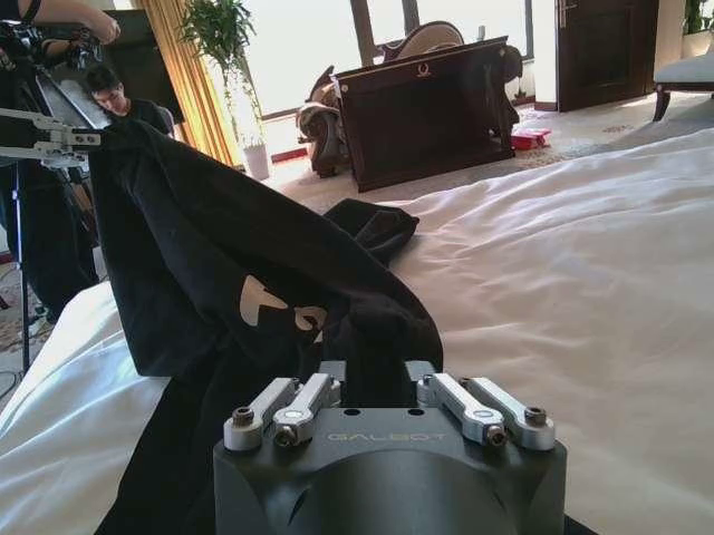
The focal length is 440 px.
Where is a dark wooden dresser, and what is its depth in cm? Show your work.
Position in the image: (427, 114)
Endpoints: (346, 133), (506, 96)
Apparent span = sqrt((506 - 346)**2 + (133 - 96)**2) = 164 px
Physical span ~ 114.0 cm
Depth = focal length * physical span / apparent span = 440 * 114.0 / 164 = 305.9 cm
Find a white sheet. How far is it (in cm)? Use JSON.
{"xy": [563, 275], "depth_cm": 35.1}
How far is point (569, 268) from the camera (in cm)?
35.7
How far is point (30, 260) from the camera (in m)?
1.55
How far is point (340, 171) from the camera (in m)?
3.79
